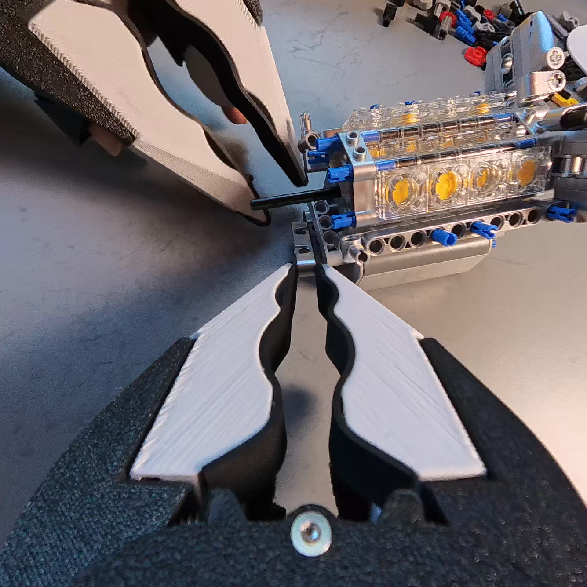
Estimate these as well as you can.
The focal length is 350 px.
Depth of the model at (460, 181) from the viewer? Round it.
13 cm

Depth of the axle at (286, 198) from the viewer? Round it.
14 cm

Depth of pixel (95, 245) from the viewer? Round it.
18 cm

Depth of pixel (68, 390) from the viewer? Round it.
15 cm

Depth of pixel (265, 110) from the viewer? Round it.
16 cm

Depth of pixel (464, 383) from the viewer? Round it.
8 cm

